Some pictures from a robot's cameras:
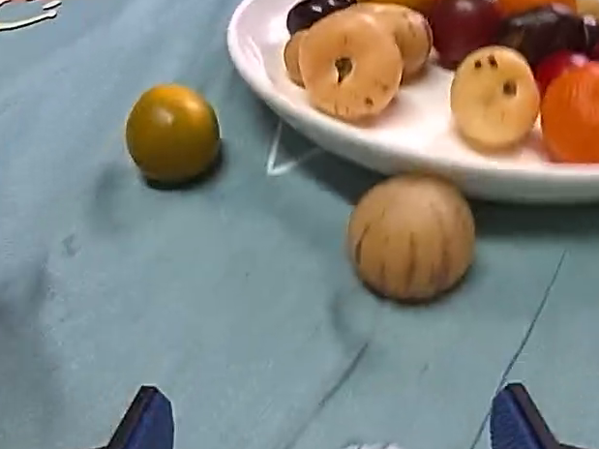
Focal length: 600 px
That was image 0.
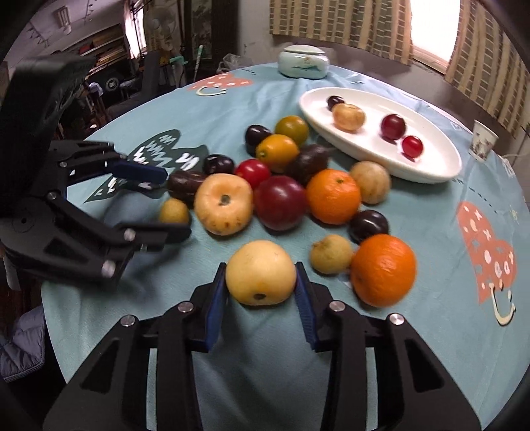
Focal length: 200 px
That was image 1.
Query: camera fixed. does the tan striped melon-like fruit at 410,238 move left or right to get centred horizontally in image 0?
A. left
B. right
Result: A
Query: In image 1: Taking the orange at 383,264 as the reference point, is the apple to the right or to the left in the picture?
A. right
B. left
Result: B
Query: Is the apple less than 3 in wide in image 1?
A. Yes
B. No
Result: A
